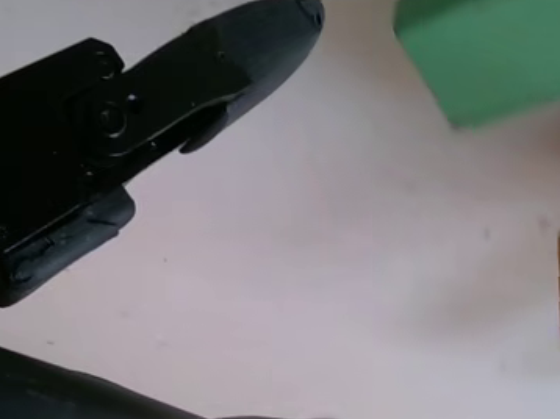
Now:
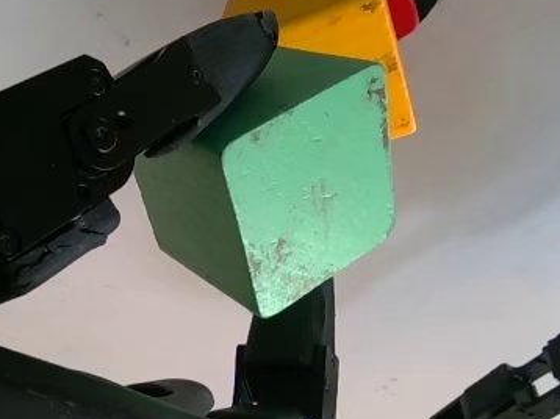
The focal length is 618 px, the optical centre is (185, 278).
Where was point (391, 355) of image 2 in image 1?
out of view
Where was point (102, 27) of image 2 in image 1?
[382, 175]
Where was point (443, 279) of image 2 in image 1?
out of view
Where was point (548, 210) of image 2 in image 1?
out of view
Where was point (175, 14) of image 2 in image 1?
[462, 167]
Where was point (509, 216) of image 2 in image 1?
out of view
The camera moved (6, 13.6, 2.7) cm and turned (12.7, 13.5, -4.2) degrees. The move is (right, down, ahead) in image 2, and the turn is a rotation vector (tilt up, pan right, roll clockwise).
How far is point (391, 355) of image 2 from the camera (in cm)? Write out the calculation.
In image 1: out of view, so can't triangulate
Depth ≈ 37.8 cm
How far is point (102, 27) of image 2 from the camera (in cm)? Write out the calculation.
In image 1: (382, 175)
Lens distortion: small
Without the rotation = (382, 175) rotated by (-12.7, -13.5, 4.2) degrees = (230, 324)
Shift in y = 324 - 27 = 297 px
Pixels from centre = 324 - 278 = 46 px
Depth = (focal length · move down - pixels from centre · move ahead) / shift = (618 · 13.6 - 46 · 2.7) / 297 = (8404.8 - 124.2) / 297 = 8280.6 / 297 = 27.9 cm
